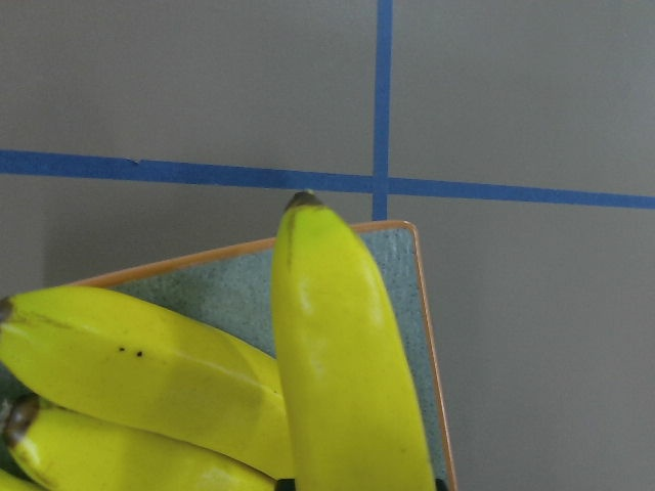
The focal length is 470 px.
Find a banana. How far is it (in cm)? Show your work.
Pixel: (110, 355)
Edges: (133, 427), (172, 311)
Span in pixels = √((172 - 133)² + (427 - 311)²) = 122 px
Real span ≈ 3.9 cm
Depth = focal length · real span / span in pixels = 470 · 3.9 / 122 = 15.0 cm
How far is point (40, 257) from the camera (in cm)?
20.8
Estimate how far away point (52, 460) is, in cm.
14.6
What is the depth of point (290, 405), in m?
0.12
